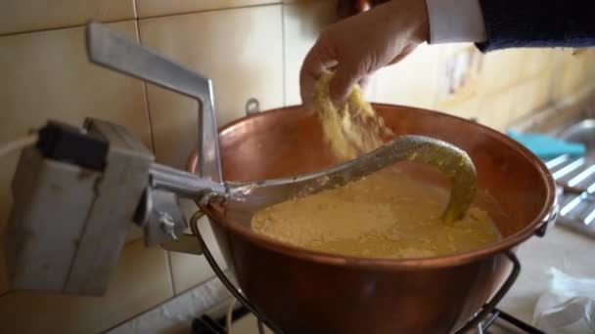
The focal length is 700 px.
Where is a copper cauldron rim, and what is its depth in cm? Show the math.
Location: (392, 262)
Opposite edges: (207, 215), (551, 212)
Size in pixels = √((551 - 207)² + (215 - 212)²) = 344 px
True size ≈ 29.6 cm
Depth = focal length · true size / size in pixels = 700 · 29.6 / 344 = 60.2 cm
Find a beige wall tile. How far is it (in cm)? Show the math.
Location: (219, 62)
Opposite edges: (155, 146), (278, 5)
Size in pixels = √((278 - 155)² + (146 - 5)²) = 187 px
True size ≈ 22.3 cm
Depth = focal length · true size / size in pixels = 700 · 22.3 / 187 = 83.5 cm
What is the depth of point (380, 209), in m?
0.844
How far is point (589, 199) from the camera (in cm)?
114.6
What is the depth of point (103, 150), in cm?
53.2
